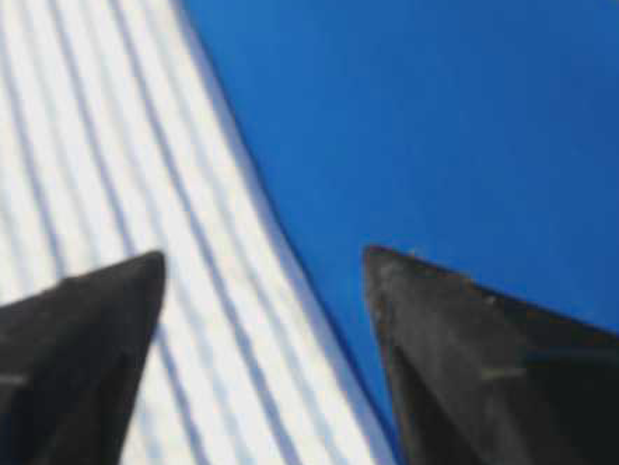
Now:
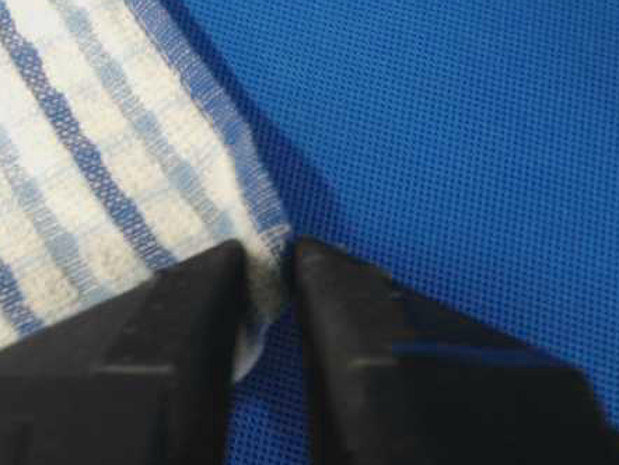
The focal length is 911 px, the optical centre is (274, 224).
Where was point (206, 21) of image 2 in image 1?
[350, 338]
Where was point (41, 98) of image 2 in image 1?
[253, 370]
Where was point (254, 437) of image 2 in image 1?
out of view
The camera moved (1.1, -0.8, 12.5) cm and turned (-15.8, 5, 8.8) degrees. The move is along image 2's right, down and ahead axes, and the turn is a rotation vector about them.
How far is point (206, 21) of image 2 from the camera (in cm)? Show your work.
Match in image 1: (350, 338)
Lens distortion: small
Corrected for the turn = (350, 338) rotated by (15.8, -5, -8.8) degrees = (267, 79)
Shift in x = 267 - 206 = 61 px
Pixels from centre = 267 - 274 = -7 px
Depth = (focal length · move right - pixels from centre · move ahead) / shift = (911 · 1.1 - (-7) · 12.5) / 61 = (1002.1 - (-87.5)) / 61 = 1089.6 / 61 = 17.9 cm
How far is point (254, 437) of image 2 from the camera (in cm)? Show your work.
Match in image 1: out of view, so can't triangulate
Depth ≈ 17.1 cm
